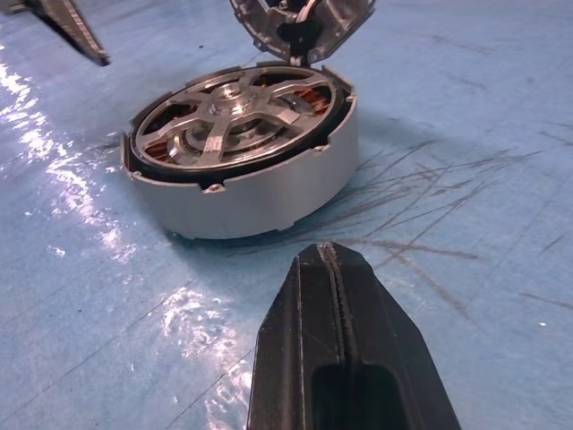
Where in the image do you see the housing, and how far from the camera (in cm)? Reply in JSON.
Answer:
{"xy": [268, 193], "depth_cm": 11.5}

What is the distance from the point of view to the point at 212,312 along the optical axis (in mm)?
116

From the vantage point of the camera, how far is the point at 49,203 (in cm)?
17.8

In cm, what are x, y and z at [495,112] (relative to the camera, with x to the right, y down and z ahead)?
(10.1, -4.9, 16.7)

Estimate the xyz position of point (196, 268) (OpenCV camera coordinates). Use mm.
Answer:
(-31, 19, 130)

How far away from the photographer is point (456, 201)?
13.1 cm

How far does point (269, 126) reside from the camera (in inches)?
5.43

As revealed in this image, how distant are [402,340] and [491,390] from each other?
0.135 ft

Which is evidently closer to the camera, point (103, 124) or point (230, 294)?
point (230, 294)

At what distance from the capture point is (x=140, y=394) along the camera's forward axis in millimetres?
100

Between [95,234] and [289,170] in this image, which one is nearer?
[289,170]

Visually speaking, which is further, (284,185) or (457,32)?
(457,32)

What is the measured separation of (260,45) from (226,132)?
6.9 cm

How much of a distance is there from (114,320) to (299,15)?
0.471ft

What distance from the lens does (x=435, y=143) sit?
0.518 ft

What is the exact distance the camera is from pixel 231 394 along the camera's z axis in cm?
9.6

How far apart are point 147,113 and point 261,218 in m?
0.077

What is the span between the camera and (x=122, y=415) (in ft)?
0.317
